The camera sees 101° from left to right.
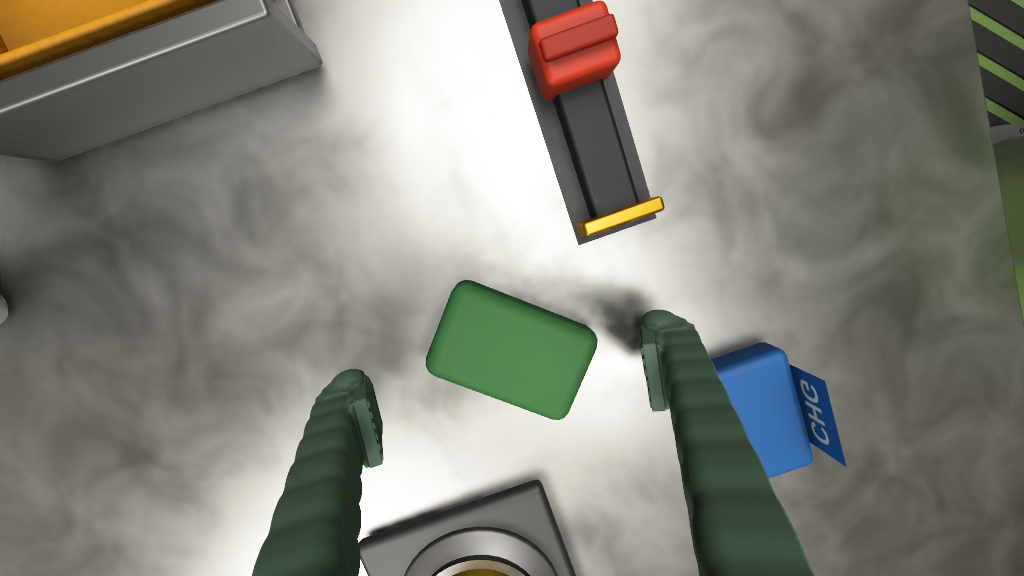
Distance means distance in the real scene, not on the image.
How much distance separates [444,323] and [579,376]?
77 mm

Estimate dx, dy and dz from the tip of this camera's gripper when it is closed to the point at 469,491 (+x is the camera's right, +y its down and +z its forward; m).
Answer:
(-0.025, 0.079, 0.033)

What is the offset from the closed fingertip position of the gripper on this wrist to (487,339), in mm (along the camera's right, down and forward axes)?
(-11, -20, -7)

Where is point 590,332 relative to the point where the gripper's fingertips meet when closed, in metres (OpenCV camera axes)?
(0.044, -0.023, -0.001)

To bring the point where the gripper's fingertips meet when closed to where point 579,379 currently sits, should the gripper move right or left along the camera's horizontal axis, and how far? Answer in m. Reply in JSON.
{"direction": "right", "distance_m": 0.038}

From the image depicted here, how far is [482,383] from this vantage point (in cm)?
22.6

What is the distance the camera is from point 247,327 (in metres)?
0.24

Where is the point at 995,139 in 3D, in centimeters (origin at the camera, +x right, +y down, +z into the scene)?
(63.0, -19.3, 55.2)

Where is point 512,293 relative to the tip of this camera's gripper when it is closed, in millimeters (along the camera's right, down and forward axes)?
(2, -44, 17)

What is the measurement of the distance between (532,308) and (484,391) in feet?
0.17

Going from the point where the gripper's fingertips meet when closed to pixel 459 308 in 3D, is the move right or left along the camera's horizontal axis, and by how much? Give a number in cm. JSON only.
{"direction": "left", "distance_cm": 2.6}

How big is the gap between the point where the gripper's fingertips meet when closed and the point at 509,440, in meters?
0.06

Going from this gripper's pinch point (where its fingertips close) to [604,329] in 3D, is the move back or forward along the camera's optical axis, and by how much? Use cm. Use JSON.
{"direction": "forward", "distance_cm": 2.1}

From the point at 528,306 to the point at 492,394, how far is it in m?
0.05

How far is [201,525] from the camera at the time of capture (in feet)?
0.85

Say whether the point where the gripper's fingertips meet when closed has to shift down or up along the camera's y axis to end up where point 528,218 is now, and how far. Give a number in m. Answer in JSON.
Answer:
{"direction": "up", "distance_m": 0.086}

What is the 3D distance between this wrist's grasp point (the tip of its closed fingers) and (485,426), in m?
0.05

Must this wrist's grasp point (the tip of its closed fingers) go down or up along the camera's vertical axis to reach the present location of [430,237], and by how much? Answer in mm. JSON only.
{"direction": "up", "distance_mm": 75}

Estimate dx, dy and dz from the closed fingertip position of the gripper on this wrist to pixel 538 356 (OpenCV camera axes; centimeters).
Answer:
(1.6, -1.1, -0.4)

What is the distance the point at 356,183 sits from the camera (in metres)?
0.23
